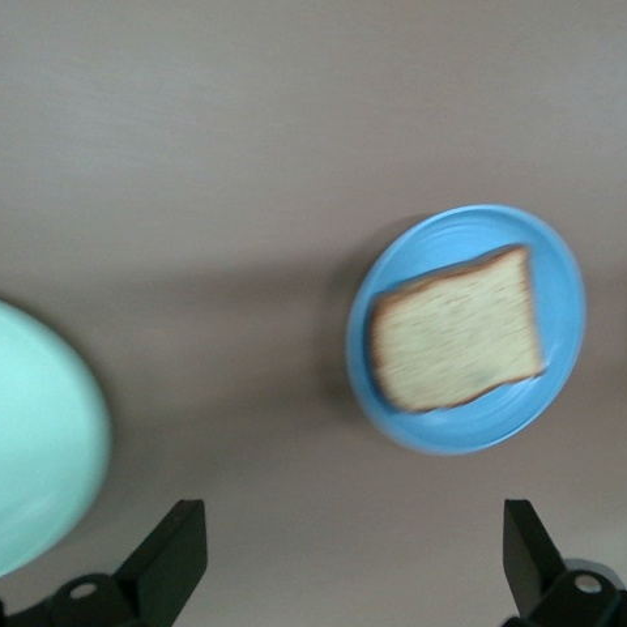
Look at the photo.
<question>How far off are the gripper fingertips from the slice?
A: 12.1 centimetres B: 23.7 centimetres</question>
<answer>B</answer>
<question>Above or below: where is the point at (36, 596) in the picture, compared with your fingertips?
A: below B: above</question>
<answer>A</answer>
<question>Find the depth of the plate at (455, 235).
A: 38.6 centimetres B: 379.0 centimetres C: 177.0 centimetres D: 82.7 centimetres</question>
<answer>A</answer>
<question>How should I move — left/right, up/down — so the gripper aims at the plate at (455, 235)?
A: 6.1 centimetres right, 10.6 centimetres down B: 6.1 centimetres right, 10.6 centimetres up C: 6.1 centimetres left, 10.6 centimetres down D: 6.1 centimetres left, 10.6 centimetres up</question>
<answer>B</answer>
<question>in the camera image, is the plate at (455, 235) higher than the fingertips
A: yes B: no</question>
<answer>A</answer>
